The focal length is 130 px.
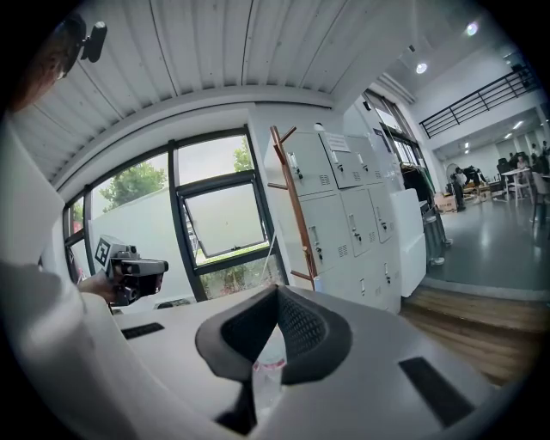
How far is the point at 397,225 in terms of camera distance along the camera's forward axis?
0.912 m

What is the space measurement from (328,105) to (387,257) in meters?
2.068

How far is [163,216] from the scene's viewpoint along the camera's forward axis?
3.745ft

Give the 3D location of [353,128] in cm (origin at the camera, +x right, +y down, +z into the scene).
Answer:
(117.6, -142.2, 154.7)

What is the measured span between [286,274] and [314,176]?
1061 mm

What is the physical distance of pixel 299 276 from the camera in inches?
21.14

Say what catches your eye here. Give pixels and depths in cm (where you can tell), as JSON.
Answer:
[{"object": "umbrella", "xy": [267, 365]}, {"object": "stand", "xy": [295, 205], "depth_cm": 52.3}]

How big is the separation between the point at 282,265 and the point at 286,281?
7.91 inches

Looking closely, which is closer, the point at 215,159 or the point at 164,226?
the point at 164,226

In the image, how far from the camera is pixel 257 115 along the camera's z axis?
1200mm

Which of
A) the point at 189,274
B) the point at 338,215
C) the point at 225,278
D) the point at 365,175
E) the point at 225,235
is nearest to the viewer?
the point at 338,215

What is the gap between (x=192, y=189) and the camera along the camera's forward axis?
3.961ft

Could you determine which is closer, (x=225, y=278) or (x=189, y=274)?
(x=189, y=274)

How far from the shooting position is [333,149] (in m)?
0.791

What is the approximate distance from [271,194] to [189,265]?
1058 mm

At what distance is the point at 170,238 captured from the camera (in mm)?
1137

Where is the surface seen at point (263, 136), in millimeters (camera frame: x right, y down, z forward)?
(-130, -874, 1178)

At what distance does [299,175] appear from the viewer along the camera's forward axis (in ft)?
2.252
